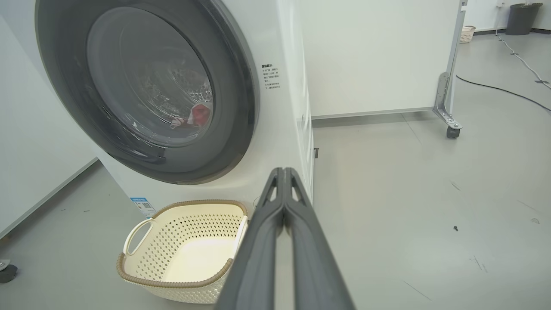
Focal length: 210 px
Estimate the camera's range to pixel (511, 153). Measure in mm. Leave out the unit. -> 681
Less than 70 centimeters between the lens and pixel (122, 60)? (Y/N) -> Y.
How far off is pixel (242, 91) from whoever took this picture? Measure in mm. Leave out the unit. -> 358
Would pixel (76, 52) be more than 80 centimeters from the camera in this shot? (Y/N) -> N.
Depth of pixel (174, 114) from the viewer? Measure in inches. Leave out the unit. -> 21.7
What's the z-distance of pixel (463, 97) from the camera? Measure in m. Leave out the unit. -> 1.052
